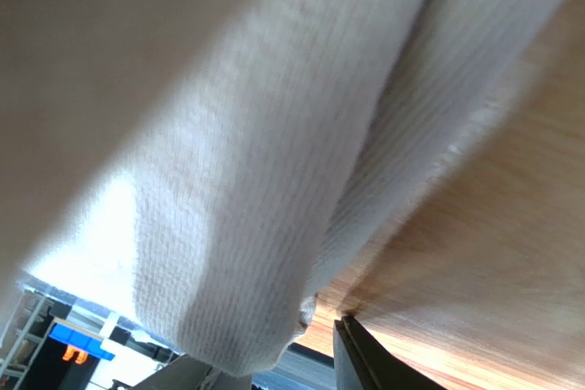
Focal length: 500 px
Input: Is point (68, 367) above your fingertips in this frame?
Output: no
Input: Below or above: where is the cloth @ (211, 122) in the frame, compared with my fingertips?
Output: above
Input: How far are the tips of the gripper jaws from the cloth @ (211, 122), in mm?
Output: 101
